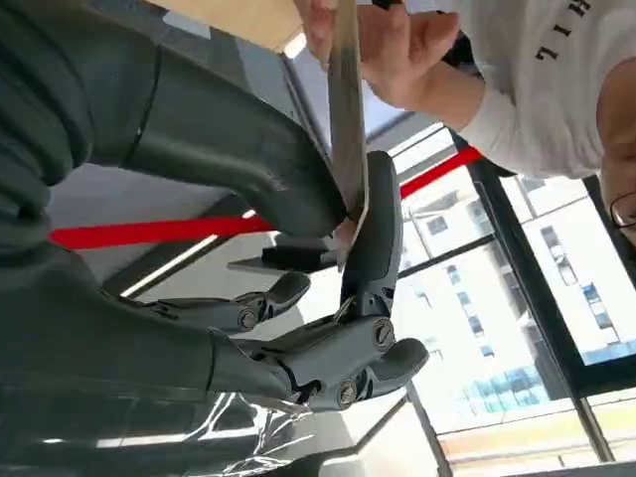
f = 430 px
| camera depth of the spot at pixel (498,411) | 3480 mm. |
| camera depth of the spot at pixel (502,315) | 3400 mm. |
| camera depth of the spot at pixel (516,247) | 3036 mm. |
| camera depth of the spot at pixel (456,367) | 3647 mm. |
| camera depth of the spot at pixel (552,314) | 2944 mm. |
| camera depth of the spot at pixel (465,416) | 3638 mm. |
